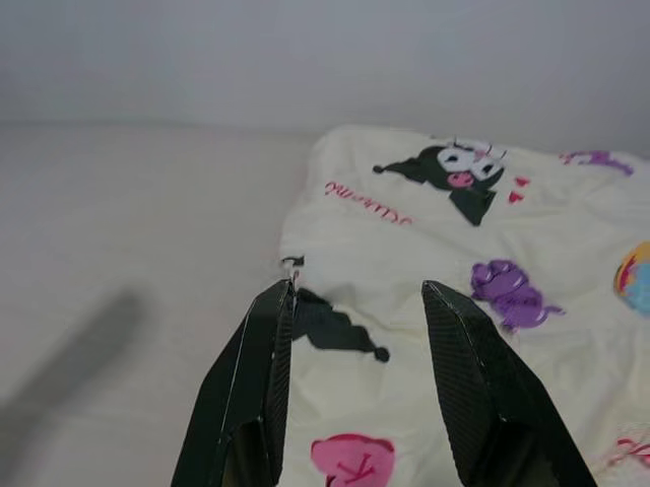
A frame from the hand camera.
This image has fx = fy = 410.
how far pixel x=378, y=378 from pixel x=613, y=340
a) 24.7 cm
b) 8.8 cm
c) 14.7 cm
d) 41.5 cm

a

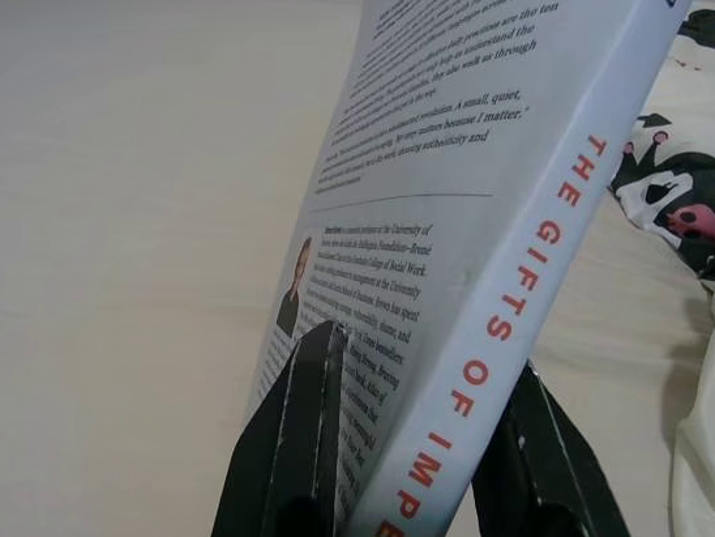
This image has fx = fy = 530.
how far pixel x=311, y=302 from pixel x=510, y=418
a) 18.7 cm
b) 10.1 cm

b

